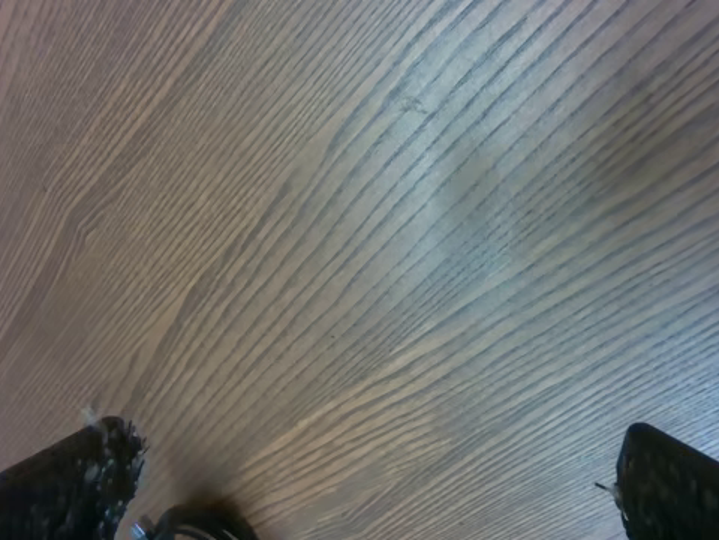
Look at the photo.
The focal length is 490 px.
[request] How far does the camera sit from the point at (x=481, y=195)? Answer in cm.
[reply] 25.2 centimeters
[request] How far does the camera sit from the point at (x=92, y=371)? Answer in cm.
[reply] 40.5 centimeters
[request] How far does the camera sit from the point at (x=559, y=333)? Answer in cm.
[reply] 26.1 centimeters
